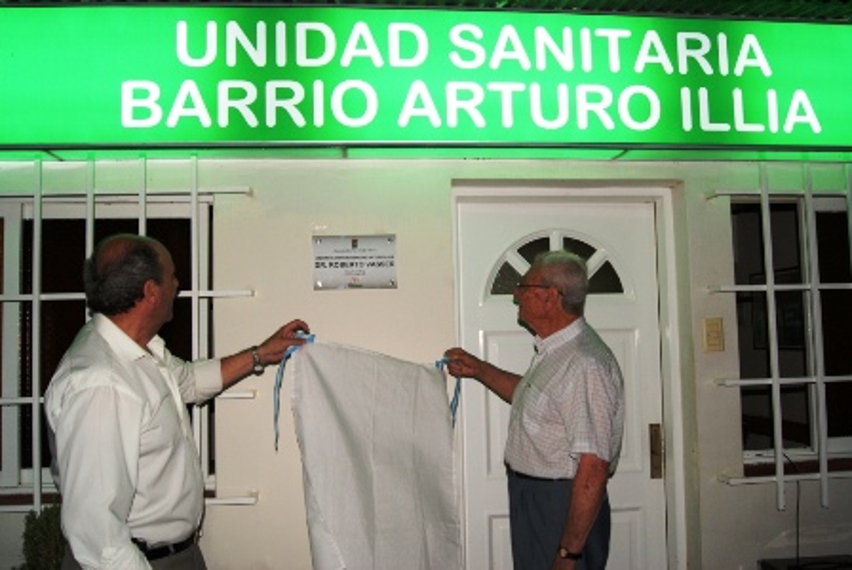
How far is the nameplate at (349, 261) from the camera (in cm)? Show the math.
Endpoints: (313, 262), (395, 261)
Real span: about 30.1 cm
Span in the image = sqrt((395 - 313)^2 + (262 - 261)^2) = 82 px
Focal length: about 780 px
Distance from the camera = focal length * real span / span in the image = 780 * 30.1 / 82 = 286.3 cm
